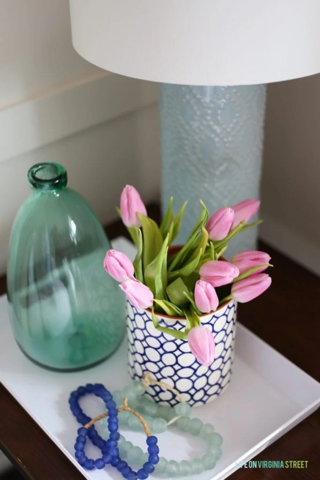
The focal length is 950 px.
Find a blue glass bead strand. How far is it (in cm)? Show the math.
Location: (92, 429)
Edge pixels: (91, 383), (98, 468)
Span in pixels = sqrt((98 - 91)^2 + (468 - 383)^2) = 85 px
Actual span: about 10.7 cm
Depth = focal length * actual span / span in pixels = 950 * 10.7 / 85 = 119.6 cm
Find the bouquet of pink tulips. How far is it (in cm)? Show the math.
Location: (187, 266)
Edge pixels: (110, 250), (265, 288)
Span in pixels = sqrt((265 - 110)^2 + (288 - 250)^2) = 160 px
Actual span: about 19.6 cm
Depth = focal length * actual span / span in pixels = 950 * 19.6 / 160 = 116.4 cm
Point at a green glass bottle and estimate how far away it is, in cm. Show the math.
Location: (62, 278)
Edge pixels: (43, 163), (75, 369)
Span in pixels = sqrt((75 - 43)^2 + (369 - 163)^2) = 208 px
Actual span: about 27.2 cm
Depth = focal length * actual span / span in pixels = 950 * 27.2 / 208 = 124.2 cm
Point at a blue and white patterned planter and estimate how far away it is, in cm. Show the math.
Location: (180, 356)
Edge pixels: (128, 347), (231, 364)
Span in pixels = sqrt((231 - 128)^2 + (364 - 347)^2) = 104 px
Actual span: about 13.1 cm
Depth = focal length * actual span / span in pixels = 950 * 13.1 / 104 = 119.7 cm
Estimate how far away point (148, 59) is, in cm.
109.1
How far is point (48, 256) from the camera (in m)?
1.212
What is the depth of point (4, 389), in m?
1.283
